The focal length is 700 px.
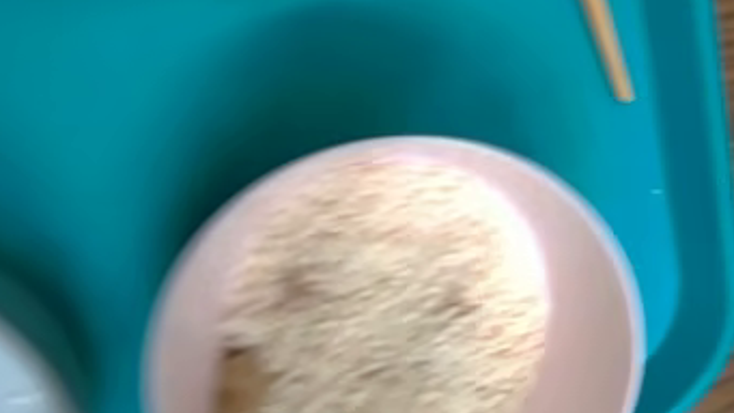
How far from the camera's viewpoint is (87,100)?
0.198 m

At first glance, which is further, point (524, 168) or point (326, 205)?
point (326, 205)

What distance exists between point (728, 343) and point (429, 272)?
0.328ft

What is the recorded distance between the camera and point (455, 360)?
205 mm

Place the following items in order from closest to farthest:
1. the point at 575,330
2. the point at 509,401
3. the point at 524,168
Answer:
the point at 524,168, the point at 575,330, the point at 509,401

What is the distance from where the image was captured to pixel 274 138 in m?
0.203

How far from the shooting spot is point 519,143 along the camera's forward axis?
20.5 cm

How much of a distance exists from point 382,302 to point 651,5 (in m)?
0.115

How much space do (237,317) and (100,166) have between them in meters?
0.055

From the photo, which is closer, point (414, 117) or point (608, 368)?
point (608, 368)

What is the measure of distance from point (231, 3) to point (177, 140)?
0.040 meters

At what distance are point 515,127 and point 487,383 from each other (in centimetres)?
7.7

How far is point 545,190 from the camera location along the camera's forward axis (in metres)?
0.162

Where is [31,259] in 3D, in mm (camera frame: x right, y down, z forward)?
(-91, 15, 208)

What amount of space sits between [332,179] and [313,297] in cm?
3.5

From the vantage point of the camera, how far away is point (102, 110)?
7.84 inches

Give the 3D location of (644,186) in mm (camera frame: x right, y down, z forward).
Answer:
(87, -6, 209)

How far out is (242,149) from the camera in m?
0.203

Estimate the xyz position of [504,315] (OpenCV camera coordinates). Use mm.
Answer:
(41, 32, 202)

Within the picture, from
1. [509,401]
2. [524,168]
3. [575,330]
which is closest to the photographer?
[524,168]

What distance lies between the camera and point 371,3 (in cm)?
19.4

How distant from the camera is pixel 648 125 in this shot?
204 mm

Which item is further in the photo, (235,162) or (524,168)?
(235,162)
